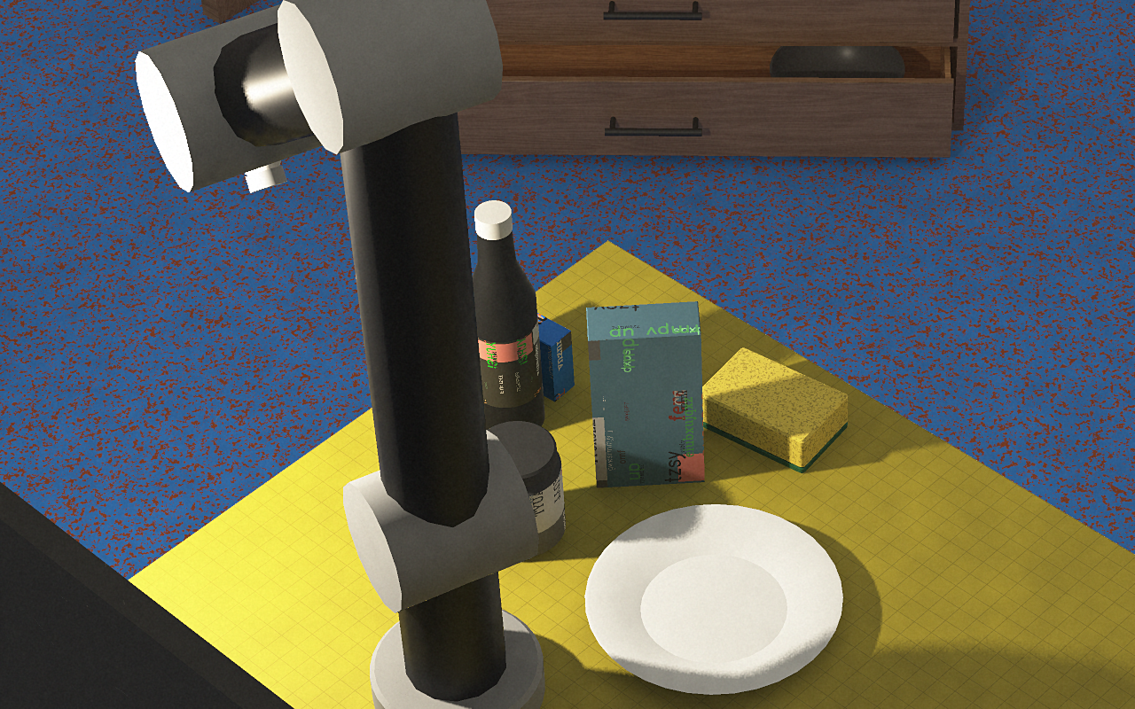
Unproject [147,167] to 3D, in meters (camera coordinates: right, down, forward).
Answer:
(-0.608, -0.270, 4.386)

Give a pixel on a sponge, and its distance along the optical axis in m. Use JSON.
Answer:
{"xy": [773, 409], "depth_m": 2.547}

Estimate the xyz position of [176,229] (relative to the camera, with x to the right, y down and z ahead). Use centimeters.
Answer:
(-55.3, -17.6, 428.0)

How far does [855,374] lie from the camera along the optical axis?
4.00 m

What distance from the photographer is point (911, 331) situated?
405.0 centimetres

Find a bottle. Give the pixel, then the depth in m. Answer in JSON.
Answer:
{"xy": [505, 323], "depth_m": 2.497}

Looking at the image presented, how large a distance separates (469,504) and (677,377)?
31.9cm

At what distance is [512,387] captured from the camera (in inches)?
100.27

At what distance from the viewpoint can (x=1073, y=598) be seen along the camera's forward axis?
2.43m

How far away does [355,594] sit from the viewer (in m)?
2.47

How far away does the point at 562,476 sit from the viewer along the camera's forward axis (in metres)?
2.56

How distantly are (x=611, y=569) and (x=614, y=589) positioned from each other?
21 millimetres

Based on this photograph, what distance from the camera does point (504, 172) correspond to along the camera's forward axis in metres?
4.34

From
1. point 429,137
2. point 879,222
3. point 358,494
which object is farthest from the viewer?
point 879,222

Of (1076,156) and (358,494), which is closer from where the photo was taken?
(358,494)

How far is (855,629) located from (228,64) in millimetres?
713

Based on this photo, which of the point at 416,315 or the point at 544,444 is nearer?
the point at 416,315

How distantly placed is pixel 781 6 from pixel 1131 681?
2006 mm

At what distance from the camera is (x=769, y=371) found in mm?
2582
